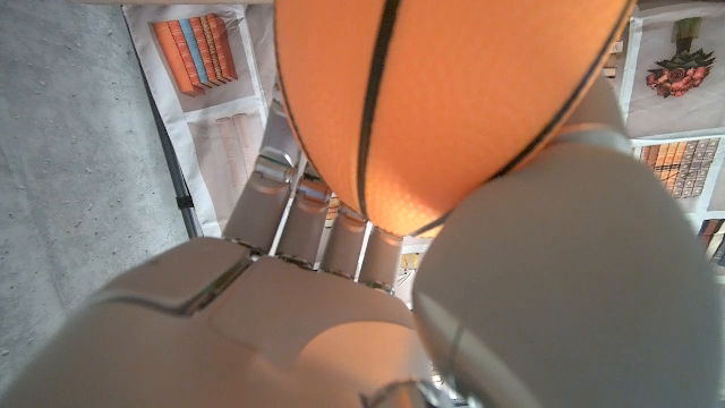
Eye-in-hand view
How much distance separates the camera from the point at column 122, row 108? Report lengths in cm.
49.8 cm
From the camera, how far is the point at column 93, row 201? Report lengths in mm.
439 mm
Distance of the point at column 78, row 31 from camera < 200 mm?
nope
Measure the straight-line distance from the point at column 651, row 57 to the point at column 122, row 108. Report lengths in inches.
38.8 in
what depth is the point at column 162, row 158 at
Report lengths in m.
0.585 m
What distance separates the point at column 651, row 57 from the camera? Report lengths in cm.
44.1 cm
